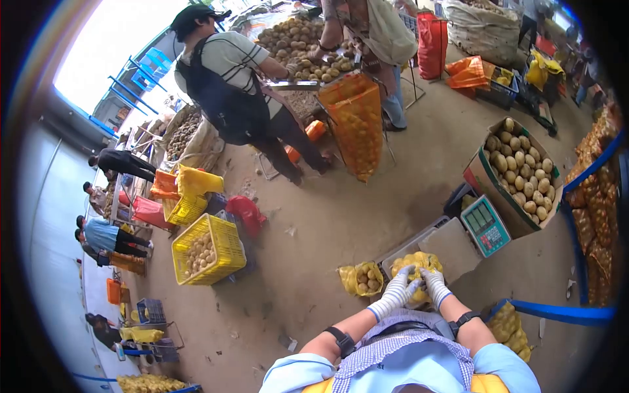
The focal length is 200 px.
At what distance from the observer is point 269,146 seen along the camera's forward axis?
45.28 inches

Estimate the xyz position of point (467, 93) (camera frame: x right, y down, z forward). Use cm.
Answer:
(129.9, -98.5, 129.7)

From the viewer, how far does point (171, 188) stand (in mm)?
1528

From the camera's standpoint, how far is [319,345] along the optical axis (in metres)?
0.330

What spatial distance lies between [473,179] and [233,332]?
6.497ft

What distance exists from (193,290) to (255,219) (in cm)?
115.3

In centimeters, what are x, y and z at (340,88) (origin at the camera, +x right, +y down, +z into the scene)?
(8.3, -65.2, 103.4)

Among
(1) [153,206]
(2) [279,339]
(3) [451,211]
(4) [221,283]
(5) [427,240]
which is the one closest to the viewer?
(5) [427,240]

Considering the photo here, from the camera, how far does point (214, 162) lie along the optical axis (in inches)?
79.11

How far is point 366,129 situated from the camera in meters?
1.050

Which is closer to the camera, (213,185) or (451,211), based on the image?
(451,211)

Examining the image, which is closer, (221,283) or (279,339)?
(279,339)

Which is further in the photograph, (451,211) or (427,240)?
(451,211)

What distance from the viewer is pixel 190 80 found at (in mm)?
618

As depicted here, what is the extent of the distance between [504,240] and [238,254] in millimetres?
1415

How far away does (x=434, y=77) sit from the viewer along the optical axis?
1397mm

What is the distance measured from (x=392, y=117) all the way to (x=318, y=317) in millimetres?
1505

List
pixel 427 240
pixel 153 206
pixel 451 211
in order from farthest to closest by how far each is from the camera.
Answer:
pixel 153 206 > pixel 451 211 > pixel 427 240

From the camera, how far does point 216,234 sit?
1.092m

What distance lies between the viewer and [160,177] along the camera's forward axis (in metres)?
1.425

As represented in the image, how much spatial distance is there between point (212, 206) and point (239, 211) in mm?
261

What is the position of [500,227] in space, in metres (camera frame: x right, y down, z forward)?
(0.639, 0.094, 0.521)

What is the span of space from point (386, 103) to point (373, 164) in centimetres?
43.3
